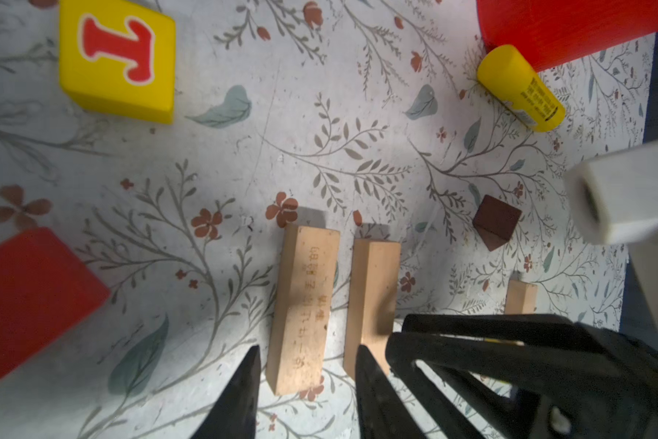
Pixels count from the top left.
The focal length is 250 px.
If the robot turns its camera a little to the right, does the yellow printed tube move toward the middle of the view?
yes
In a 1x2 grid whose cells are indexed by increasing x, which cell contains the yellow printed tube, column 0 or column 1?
column 1
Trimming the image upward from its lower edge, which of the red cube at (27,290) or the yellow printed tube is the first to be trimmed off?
the red cube
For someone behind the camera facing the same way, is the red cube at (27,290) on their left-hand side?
yes
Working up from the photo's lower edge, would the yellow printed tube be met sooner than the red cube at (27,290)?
no
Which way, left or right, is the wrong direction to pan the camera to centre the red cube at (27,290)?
right
